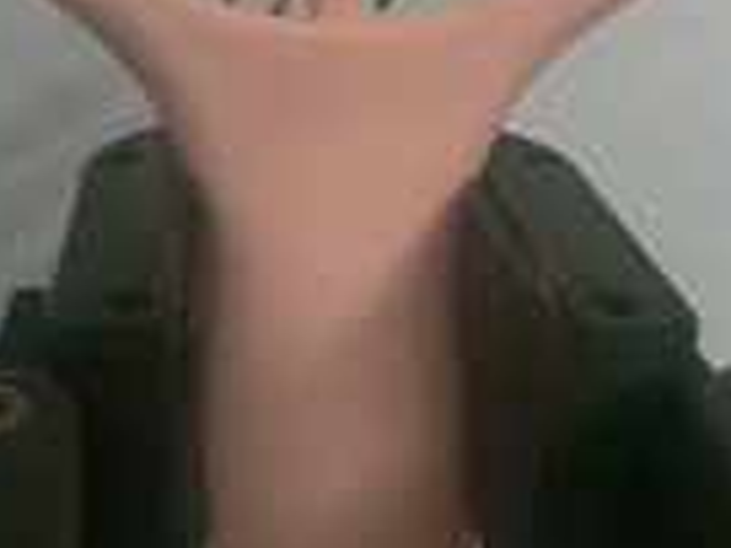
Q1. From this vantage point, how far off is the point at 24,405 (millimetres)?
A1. The depth is 68 millimetres.

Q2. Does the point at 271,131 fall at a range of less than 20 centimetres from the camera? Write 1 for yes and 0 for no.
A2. 1

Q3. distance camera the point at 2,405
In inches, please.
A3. I'd estimate 2.7 inches.

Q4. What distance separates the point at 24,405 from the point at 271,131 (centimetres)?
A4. approx 2.4 centimetres

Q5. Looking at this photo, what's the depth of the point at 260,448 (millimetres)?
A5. 80 millimetres or so.

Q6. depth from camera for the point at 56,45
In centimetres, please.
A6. Approximately 17.5 centimetres.

